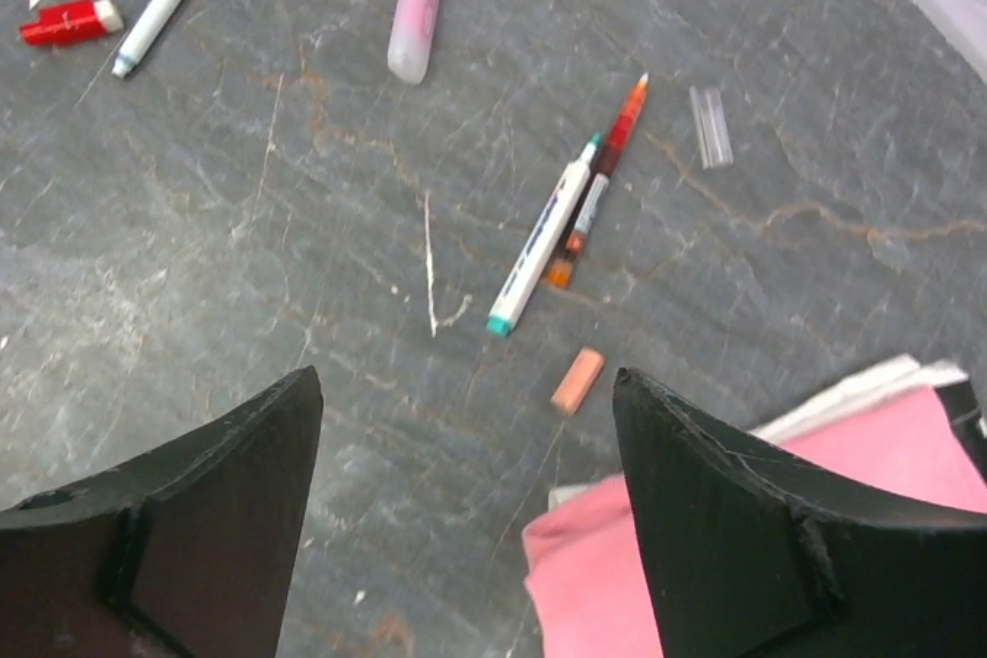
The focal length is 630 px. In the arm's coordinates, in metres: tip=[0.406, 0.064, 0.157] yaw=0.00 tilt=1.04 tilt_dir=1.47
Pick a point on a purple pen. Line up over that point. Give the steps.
Purple pen: at (419, 26)
Where the gripper would land: (418, 389)
Error right in the picture ≈ -0.003 m
Error up in the picture ≈ 0.168 m
Picture right, in the arm's axes = (cos(yaw), sin(yaw)) = (cos(0.00), sin(0.00)) = (1.000, 0.000)
Picture up, in the arm's axes = (-sin(yaw), cos(yaw)) = (0.000, 1.000)
Move = error right × picture right + error up × picture up = -0.003 × (1.000, 0.000) + 0.168 × (0.000, 1.000) = (-0.003, 0.168) m
New position = tip + move = (0.406, 0.064) + (-0.003, 0.168) = (0.403, 0.232) m
Distance to move = √((-0.003)² + 0.168²) = 0.168 m
Already lined up (within 0.02 m)? 0.168 ≥ 0.02, so no
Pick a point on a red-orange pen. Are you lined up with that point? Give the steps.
Red-orange pen: at (560, 270)
Where the gripper would land: (418, 389)
Error right in the picture ≈ 0.066 m
Error up in the picture ≈ 0.056 m
Picture right, in the arm's axes = (cos(yaw), sin(yaw)) = (cos(0.00), sin(0.00)) = (1.000, 0.000)
Picture up, in the arm's axes = (-sin(yaw), cos(yaw)) = (0.000, 1.000)
Move = error right × picture right + error up × picture up = 0.066 × (1.000, 0.000) + 0.056 × (0.000, 1.000) = (0.066, 0.056) m
New position = tip + move = (0.406, 0.064) + (0.066, 0.056) = (0.472, 0.120) m
Distance to move = √(0.066² + 0.056²) = 0.087 m
Lined up (within 0.02 m)? 0.087 ≥ 0.02, so no
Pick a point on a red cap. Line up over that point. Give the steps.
Red cap: at (75, 22)
Where the gripper would land: (418, 389)
Error right in the picture ≈ -0.156 m
Error up in the picture ≈ 0.162 m
Picture right, in the arm's axes = (cos(yaw), sin(yaw)) = (cos(0.00), sin(0.00)) = (1.000, 0.000)
Picture up, in the arm's axes = (-sin(yaw), cos(yaw)) = (0.000, 1.000)
Move = error right × picture right + error up × picture up = -0.156 × (1.000, 0.000) + 0.162 × (0.000, 1.000) = (-0.156, 0.162) m
New position = tip + move = (0.406, 0.064) + (-0.156, 0.162) = (0.250, 0.226) m
Distance to move = √((-0.156)² + 0.162²) = 0.225 m
Already lined up (within 0.02 m)? 0.225 ≥ 0.02, so no
